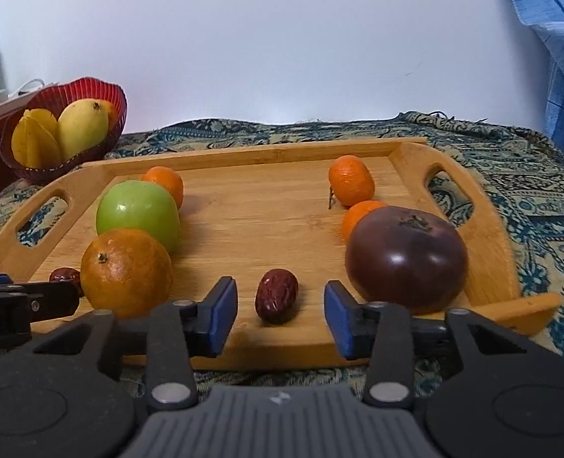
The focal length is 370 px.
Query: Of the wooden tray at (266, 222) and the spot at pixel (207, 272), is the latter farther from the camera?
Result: no
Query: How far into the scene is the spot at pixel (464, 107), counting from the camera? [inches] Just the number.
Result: 24.7
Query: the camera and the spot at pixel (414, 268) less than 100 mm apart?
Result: no
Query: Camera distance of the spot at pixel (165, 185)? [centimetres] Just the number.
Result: 28.4
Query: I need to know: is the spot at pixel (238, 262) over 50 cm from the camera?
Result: no
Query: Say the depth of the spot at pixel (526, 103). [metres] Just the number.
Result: 0.603
